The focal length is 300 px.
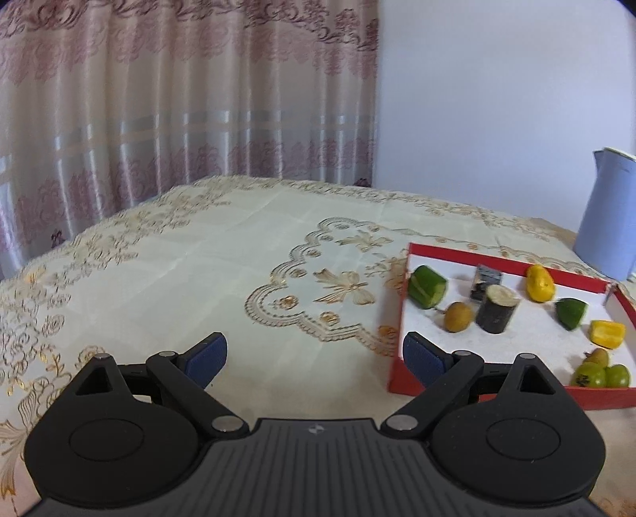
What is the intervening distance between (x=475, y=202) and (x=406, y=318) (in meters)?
1.08

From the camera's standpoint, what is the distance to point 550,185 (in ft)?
2.84

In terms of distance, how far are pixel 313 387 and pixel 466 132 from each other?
3.962 ft

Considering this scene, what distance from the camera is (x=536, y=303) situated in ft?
0.90

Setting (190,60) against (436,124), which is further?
(436,124)

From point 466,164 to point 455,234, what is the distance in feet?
2.72

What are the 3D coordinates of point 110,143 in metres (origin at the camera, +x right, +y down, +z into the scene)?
(-0.534, -0.315, 0.592)

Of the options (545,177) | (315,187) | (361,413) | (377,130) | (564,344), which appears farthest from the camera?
(377,130)

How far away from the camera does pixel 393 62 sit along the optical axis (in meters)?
1.08

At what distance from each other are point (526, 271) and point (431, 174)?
102.0 cm

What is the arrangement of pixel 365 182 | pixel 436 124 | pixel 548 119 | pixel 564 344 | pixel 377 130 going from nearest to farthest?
pixel 564 344 → pixel 548 119 → pixel 436 124 → pixel 377 130 → pixel 365 182

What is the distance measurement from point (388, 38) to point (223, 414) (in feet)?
4.83

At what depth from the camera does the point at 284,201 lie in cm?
55.1

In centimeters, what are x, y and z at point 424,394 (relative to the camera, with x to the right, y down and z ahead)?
(2.9, 3.5, 7.0)

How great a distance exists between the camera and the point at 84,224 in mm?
617

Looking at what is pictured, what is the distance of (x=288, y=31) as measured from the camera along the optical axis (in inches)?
30.92

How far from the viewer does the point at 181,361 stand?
0.10 metres

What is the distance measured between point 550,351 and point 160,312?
37.5 cm

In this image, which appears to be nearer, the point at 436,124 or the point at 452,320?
the point at 452,320

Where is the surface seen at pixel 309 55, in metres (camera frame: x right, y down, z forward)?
(-0.022, -0.761, 0.888)

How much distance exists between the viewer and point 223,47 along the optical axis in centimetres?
68.7

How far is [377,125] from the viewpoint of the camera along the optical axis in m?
1.26

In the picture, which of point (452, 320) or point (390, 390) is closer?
point (390, 390)
